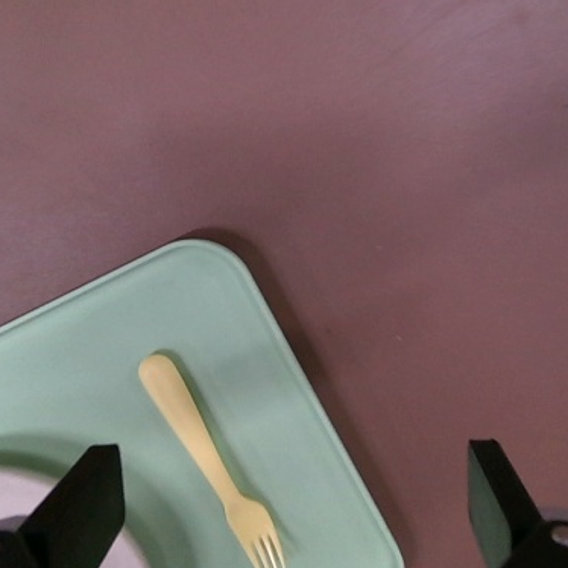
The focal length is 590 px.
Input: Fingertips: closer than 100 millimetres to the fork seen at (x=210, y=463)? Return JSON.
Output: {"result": false}
